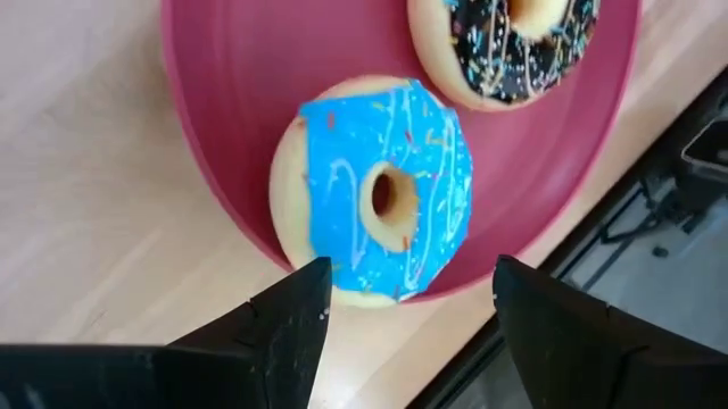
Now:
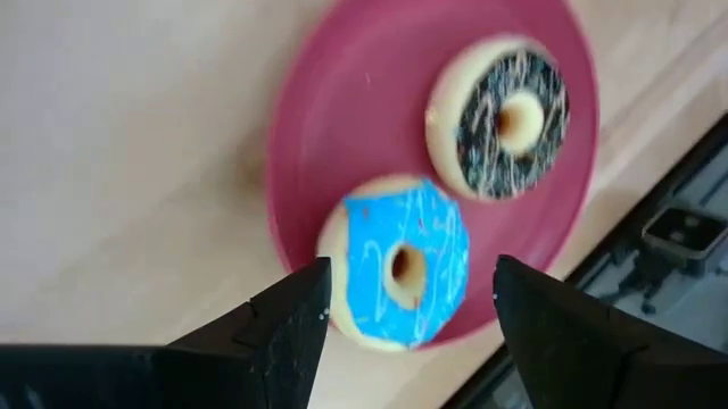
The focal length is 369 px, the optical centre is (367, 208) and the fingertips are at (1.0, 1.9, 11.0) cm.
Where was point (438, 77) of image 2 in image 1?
out of view
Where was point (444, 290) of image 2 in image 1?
[441, 226]
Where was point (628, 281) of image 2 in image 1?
[663, 212]
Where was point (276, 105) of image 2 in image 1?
out of view
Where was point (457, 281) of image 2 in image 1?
[458, 214]
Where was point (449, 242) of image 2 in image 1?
[447, 162]
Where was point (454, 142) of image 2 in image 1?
[446, 13]
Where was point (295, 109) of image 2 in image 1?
out of view
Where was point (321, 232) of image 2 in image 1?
[275, 156]
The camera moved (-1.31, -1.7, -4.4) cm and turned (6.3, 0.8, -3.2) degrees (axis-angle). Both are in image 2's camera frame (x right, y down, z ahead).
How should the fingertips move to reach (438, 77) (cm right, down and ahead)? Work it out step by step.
Match in image 1: out of view, so can't triangulate
Depth ~ 18.5 cm
Right of the camera = (x - centre x) * depth / focal length = (438 - 367) * 18.5 / 369 = 3.6 cm
Down from the camera = (y - centre y) * depth / focal length = (77 - 208) * 18.5 / 369 = -6.6 cm
Offset = (right, down, depth) - fingertips = (3.6, -6.6, 18.5) - (1.0, 1.9, 11.0) = (2.6, -8.5, 7.5) cm
Is that point where the fingertips would close? no
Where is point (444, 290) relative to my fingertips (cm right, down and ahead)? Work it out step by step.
Match in image 1: (441, 226)
Lens distortion: small
With the camera's turn undone = (441, 226) rotated by (-6.3, -0.8, 3.2) degrees = (434, 271)
Shift in y = 271 - 290 = -19 px
Pixels from centre = 271 - 208 = 63 px
Depth = (focal length * move down - pixels from centre * move ahead) / shift = (369 * (-1.7) - 63 * (-4.4)) / (-19) = (-627.3 - (-277.2)) / (-19) = -350.1 / (-19) = 18.4 cm
Right of the camera = (x - centre x) * depth / focal length = (444 - 367) * 18.4 / 369 = 3.8 cm
Down from the camera = (y - centre y) * depth / focal length = (290 - 208) * 18.4 / 369 = 4.1 cm
Offset = (right, down, depth) - fingertips = (3.8, 4.1, 18.4) - (1.0, 1.9, 11.0) = (2.8, 2.2, 7.4) cm
Is that point where the fingertips would close? no
